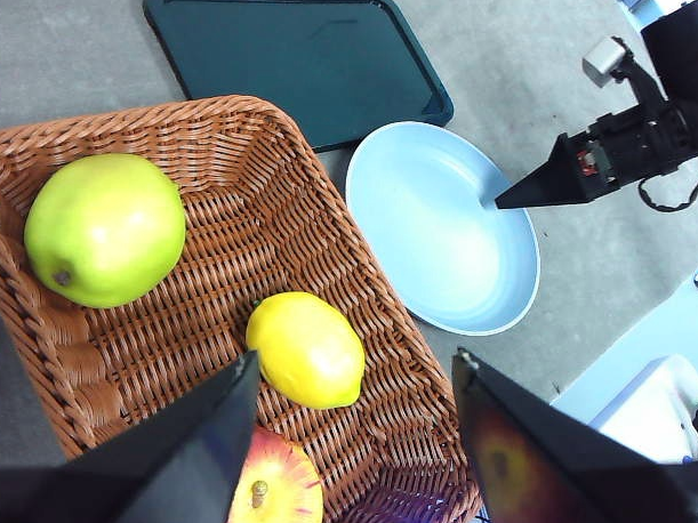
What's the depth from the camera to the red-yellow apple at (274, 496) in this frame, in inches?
9.3 inches

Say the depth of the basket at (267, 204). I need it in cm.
36.8 centimeters

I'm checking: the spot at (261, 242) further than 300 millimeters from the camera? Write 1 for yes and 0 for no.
1

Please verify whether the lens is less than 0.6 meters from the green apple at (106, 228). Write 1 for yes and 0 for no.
1

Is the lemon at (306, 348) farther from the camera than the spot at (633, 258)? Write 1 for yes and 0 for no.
0

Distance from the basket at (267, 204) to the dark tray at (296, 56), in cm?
17.4 centimeters

